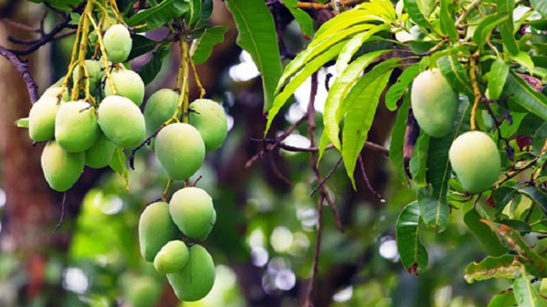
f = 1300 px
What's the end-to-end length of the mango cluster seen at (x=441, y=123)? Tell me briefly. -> around 0.18 m
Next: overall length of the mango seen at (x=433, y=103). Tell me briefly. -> I'd guess 0.09 m.
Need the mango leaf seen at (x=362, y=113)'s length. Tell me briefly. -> About 0.19 m, I think.
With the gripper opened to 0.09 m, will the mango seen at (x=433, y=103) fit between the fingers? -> Yes.
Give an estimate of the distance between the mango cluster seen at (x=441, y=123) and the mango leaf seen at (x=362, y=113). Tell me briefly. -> About 0.28 m.
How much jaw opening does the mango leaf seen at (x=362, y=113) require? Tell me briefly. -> Best guess: 0.05 m.
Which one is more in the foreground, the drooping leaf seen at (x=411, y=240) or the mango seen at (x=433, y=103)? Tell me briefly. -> The mango is closer to the camera.
